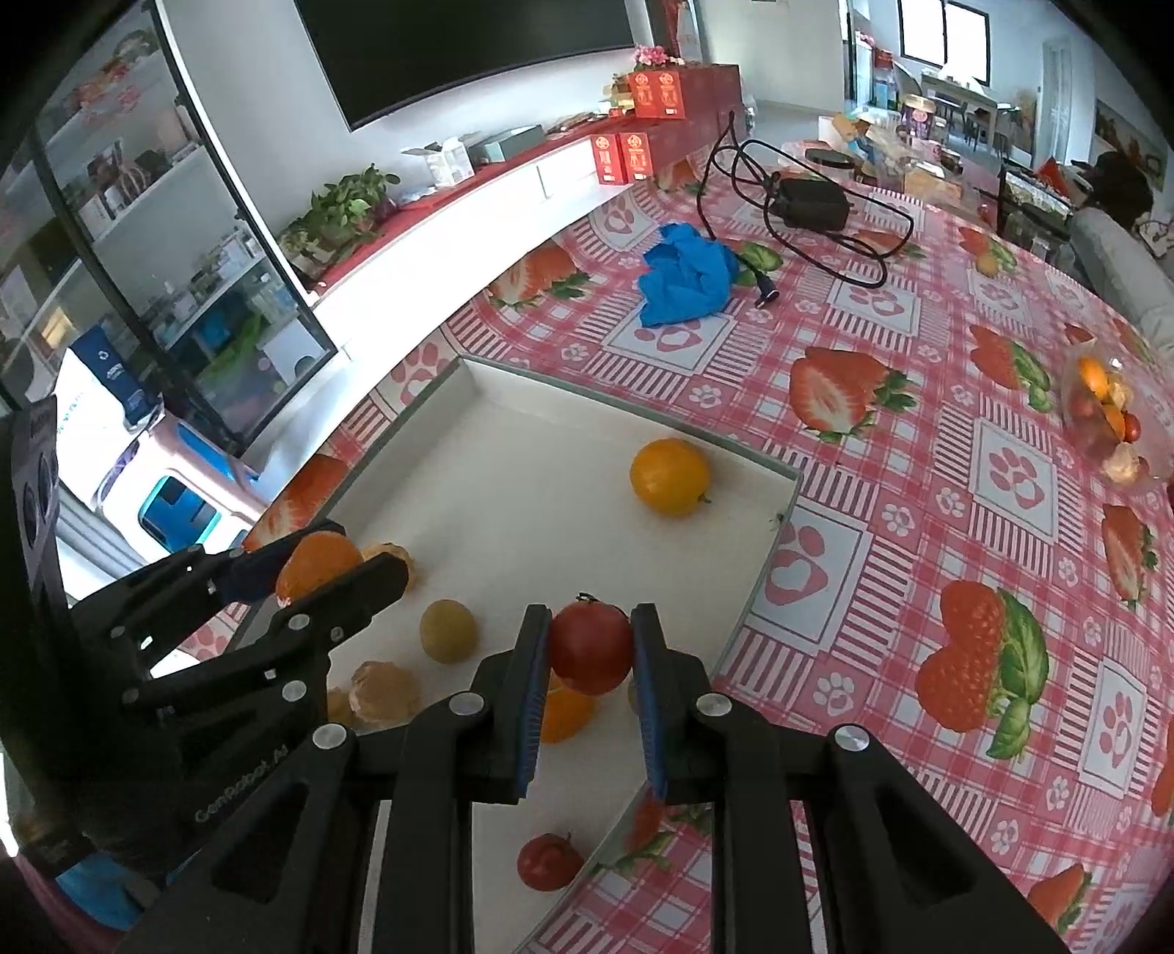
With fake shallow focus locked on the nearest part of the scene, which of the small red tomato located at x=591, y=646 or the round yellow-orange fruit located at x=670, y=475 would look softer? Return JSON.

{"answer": "the round yellow-orange fruit"}

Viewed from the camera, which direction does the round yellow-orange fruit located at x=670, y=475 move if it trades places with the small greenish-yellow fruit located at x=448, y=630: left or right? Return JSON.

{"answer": "left"}

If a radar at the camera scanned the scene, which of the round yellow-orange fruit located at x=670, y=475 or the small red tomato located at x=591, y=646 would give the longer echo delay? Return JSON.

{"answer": "the round yellow-orange fruit"}

